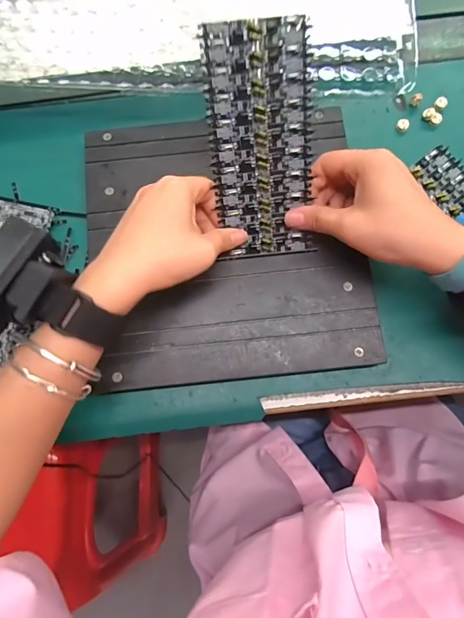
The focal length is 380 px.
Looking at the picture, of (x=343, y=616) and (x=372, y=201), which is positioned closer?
(x=343, y=616)

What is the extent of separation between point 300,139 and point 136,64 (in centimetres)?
16.5

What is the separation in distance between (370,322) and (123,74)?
294 millimetres

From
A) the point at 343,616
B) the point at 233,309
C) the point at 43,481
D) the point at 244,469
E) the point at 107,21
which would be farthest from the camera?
the point at 43,481

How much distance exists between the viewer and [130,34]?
33.2cm

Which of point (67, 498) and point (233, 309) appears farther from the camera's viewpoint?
point (67, 498)

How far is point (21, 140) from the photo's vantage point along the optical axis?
1.141 ft

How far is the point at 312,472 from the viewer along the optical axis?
1.236 feet

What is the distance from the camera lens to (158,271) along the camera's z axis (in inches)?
9.23

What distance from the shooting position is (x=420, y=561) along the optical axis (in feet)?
0.720

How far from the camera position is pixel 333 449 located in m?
0.423

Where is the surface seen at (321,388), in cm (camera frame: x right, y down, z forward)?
(7.3, 6.4, 30.5)

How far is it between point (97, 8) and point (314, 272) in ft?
1.009

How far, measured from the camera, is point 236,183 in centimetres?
28.5

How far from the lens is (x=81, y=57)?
1.080ft

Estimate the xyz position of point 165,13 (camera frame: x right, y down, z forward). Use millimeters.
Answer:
(-60, -266, 338)

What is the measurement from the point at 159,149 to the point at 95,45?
10.6 cm

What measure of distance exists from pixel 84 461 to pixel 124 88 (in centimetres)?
51.8

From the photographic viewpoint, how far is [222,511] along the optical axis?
41.0 cm

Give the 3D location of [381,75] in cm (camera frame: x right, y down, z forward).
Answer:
(12.4, -19.4, 31.2)

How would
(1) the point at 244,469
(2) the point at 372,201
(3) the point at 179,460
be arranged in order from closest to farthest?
(2) the point at 372,201
(1) the point at 244,469
(3) the point at 179,460

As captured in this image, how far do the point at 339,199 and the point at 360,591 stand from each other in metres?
0.263

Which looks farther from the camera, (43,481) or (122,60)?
(43,481)
